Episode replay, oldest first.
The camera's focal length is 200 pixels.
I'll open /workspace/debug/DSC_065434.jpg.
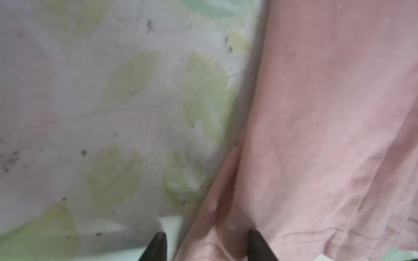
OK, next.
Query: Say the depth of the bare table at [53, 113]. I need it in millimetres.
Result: From the look of it, the bare table at [53, 113] is 65 millimetres from the camera.
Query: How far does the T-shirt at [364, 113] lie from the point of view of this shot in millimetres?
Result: Measured from the camera, the T-shirt at [364, 113] is 92 millimetres away.
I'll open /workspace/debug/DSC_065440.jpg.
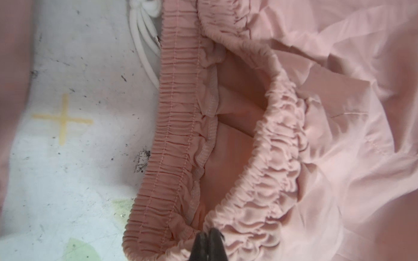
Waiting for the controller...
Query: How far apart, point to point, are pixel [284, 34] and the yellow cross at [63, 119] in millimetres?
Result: From pixel [284, 34] to the yellow cross at [63, 119] it is 169 millimetres.
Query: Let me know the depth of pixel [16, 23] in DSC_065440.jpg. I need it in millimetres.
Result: The depth of pixel [16, 23] in DSC_065440.jpg is 105 millimetres.
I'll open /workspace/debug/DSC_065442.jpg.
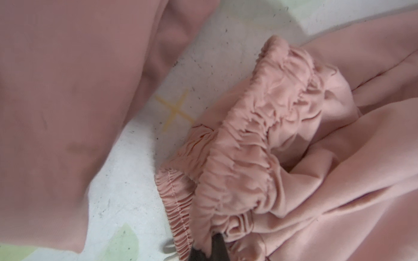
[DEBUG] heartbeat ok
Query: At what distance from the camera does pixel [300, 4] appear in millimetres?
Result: Relative to the camera, pixel [300, 4] sits at a depth of 169 millimetres.
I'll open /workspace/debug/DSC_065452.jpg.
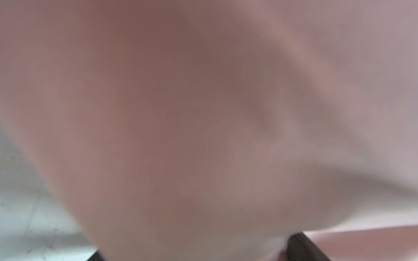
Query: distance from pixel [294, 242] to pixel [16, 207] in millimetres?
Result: Pixel [294, 242] and pixel [16, 207] sit about 110 millimetres from each other.
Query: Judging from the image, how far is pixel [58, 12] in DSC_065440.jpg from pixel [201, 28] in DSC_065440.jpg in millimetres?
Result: Going straight from pixel [58, 12] in DSC_065440.jpg to pixel [201, 28] in DSC_065440.jpg covers 90 millimetres.
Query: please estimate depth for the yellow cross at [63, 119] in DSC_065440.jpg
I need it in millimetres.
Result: The camera sees the yellow cross at [63, 119] in DSC_065440.jpg at a depth of 134 millimetres.
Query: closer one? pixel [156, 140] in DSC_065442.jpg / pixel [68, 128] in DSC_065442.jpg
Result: For pixel [156, 140] in DSC_065442.jpg versus pixel [68, 128] in DSC_065442.jpg, closer to the camera is pixel [68, 128] in DSC_065442.jpg.
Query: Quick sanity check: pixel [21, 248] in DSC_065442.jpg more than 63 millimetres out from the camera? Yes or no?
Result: Yes.
